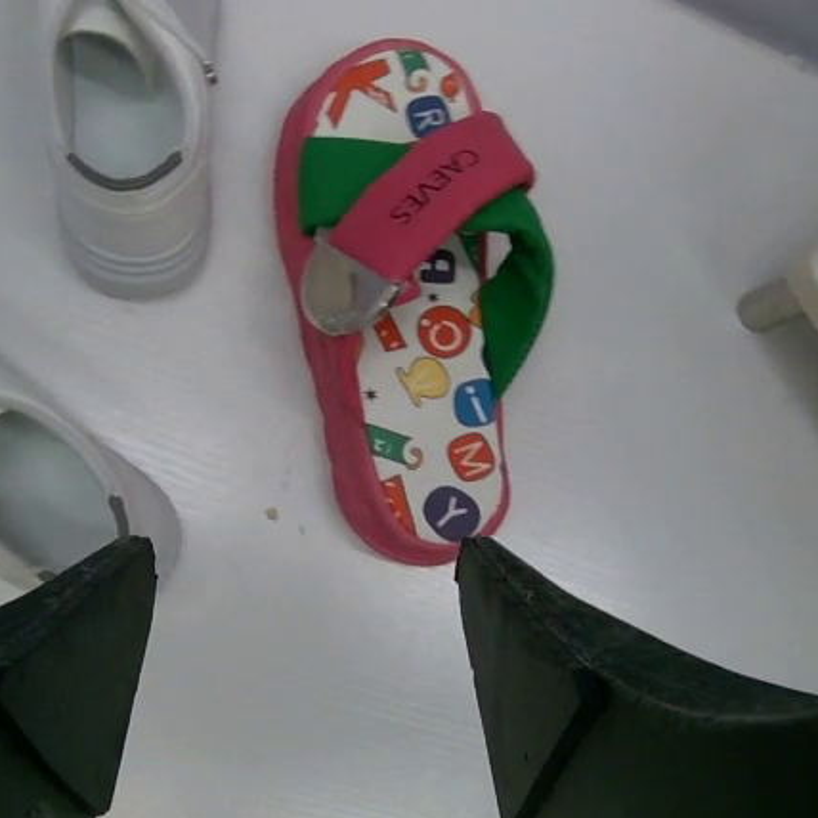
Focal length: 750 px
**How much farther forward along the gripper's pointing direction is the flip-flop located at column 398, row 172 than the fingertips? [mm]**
217mm

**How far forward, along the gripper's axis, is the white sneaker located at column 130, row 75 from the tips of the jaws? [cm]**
29.8cm

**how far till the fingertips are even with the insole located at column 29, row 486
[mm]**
131mm

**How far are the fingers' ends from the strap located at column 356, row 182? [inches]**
9.3in

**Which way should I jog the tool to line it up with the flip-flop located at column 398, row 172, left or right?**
right

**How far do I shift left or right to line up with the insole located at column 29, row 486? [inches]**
left 5.3in

